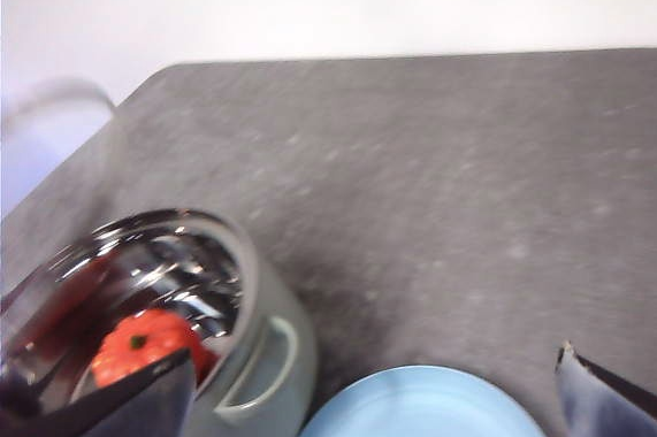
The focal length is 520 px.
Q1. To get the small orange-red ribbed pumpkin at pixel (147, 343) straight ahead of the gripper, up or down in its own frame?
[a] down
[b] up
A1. [a] down

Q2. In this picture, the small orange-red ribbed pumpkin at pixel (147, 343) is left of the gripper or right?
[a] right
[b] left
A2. [b] left

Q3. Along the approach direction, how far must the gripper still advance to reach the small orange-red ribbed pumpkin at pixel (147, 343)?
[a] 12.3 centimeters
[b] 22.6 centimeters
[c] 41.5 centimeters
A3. [b] 22.6 centimeters

